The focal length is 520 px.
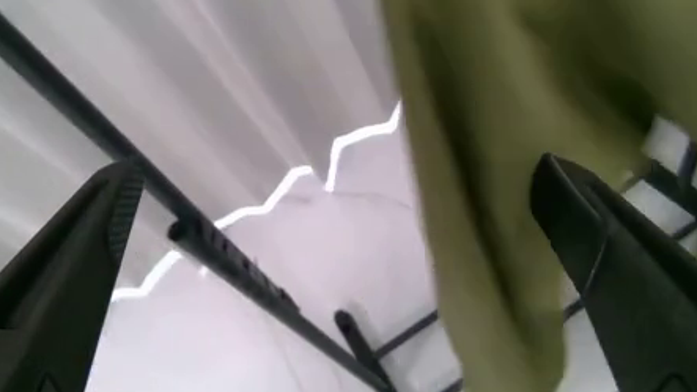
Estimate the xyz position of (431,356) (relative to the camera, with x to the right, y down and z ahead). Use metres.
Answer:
(0.165, 0.323, 1.057)

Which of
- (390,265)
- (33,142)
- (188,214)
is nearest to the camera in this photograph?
(188,214)

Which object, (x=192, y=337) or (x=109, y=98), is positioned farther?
(x=192, y=337)

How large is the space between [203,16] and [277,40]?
0.182 metres

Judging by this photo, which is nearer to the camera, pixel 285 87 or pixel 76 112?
pixel 76 112

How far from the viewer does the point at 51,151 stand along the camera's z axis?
958mm

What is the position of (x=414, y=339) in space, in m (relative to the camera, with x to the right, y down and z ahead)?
(0.135, 0.297, 1.086)

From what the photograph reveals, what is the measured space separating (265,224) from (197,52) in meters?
0.517

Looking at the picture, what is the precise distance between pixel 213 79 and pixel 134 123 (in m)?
0.197

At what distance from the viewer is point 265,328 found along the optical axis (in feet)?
3.970

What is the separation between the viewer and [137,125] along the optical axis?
1.074 metres

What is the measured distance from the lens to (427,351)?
1066 millimetres

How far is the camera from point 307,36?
114.0 cm

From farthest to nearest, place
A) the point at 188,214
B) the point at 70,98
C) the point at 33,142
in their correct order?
the point at 33,142 → the point at 188,214 → the point at 70,98

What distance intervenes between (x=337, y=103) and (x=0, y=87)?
0.760 metres

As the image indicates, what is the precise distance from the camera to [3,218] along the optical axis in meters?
1.034

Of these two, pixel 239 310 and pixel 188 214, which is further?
pixel 239 310

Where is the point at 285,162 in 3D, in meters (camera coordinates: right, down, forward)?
(-0.172, -0.091, 1.368)

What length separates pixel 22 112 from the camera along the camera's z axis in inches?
34.97

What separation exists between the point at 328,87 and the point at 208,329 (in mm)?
677

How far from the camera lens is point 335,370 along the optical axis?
3.619 feet

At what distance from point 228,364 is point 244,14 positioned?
0.792 metres

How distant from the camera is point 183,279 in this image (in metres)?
1.360
